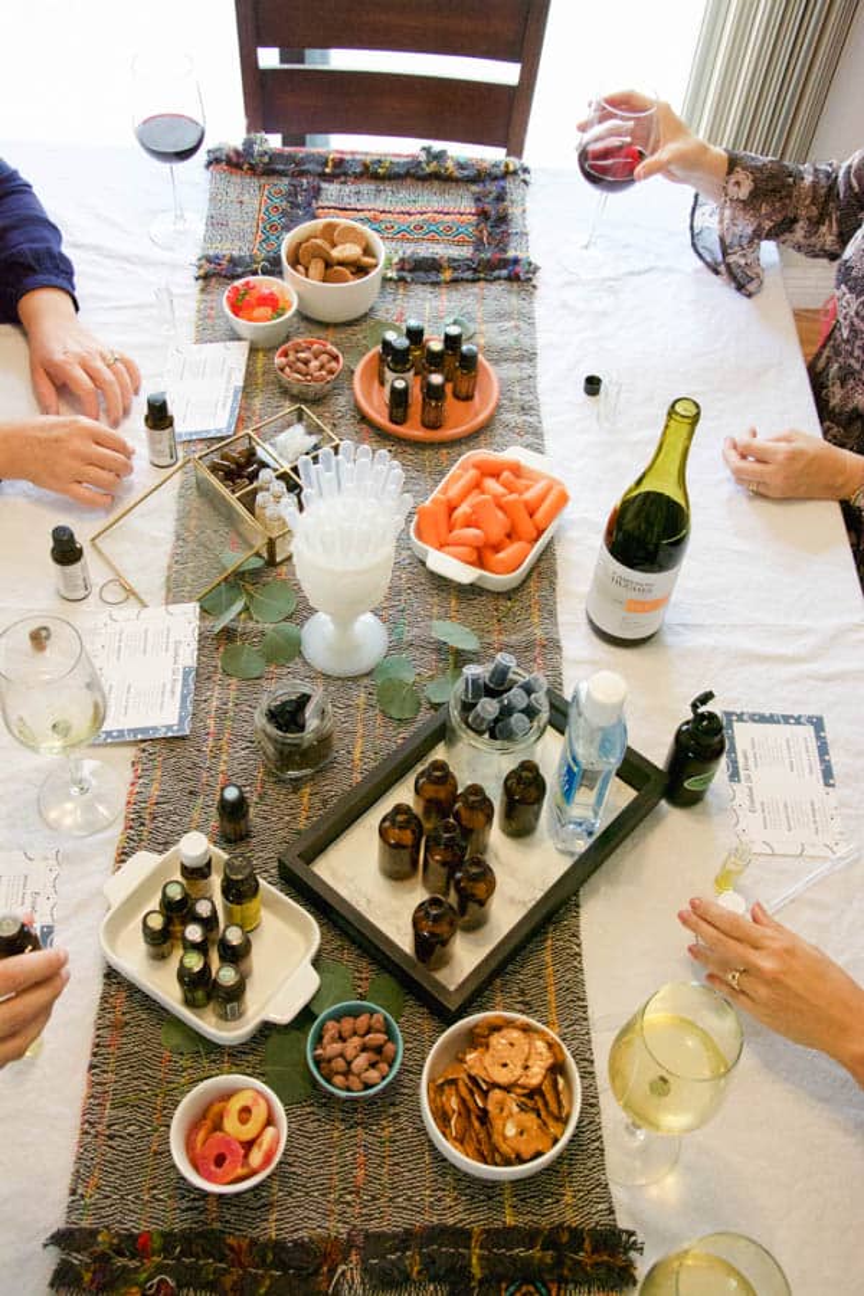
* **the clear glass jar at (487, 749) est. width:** 0.09m
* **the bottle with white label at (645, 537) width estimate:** 0.07m
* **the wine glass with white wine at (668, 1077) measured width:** 0.08m
